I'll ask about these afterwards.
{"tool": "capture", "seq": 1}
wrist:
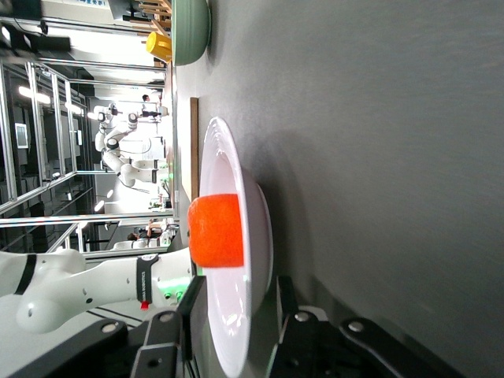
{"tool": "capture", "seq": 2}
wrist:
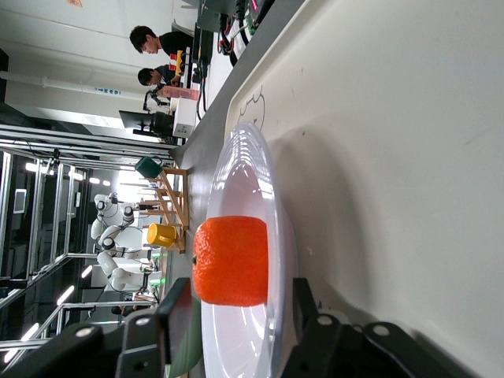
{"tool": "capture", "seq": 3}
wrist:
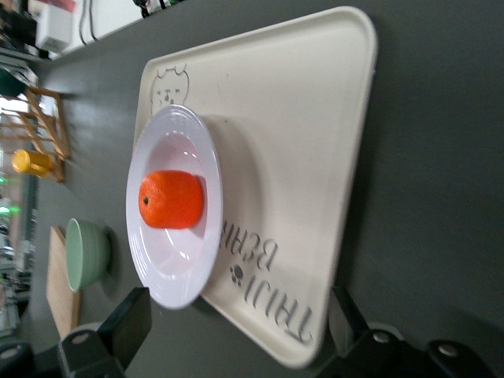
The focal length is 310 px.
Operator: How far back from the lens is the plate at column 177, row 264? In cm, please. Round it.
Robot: 34
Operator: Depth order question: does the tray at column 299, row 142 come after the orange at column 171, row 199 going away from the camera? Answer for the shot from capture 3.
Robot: No
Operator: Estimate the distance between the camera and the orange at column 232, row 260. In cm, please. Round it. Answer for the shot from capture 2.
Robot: 19
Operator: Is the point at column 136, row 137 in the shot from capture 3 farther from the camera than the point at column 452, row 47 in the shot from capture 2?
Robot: Yes
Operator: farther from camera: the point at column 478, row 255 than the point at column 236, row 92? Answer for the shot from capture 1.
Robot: No
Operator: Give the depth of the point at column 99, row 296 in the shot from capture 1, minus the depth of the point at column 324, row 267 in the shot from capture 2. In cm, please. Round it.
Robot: 58
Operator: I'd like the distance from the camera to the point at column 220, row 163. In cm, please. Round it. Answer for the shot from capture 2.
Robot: 28
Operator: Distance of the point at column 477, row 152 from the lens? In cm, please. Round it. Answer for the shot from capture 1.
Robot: 8
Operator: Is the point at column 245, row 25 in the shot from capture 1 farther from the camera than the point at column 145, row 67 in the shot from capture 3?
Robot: No
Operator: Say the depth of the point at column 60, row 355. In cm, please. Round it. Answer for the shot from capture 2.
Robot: 10
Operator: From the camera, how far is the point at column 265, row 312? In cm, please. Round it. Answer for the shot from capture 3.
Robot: 26
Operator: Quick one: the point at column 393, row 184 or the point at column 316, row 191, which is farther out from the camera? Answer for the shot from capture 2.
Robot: point at column 316, row 191
